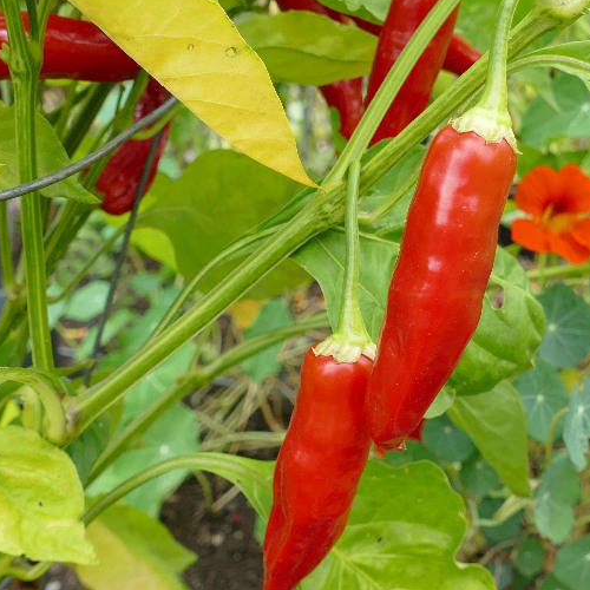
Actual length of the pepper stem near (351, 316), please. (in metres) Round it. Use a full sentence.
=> The longest side of the pepper stem near (351, 316) is approximately 0.05 m.
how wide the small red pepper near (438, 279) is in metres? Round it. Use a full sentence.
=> A grasp on the small red pepper near (438, 279) requires a jaw opening of about 0.02 m.
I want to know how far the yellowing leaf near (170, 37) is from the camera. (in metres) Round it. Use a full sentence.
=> The camera is separated from the yellowing leaf near (170, 37) by 0.22 m.
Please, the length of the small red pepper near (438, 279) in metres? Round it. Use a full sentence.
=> From one end to the other, the small red pepper near (438, 279) is roughly 0.07 m.
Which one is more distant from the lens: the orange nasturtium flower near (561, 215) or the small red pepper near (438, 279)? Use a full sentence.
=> Of the orange nasturtium flower near (561, 215) and the small red pepper near (438, 279), the camera is farther from the orange nasturtium flower.
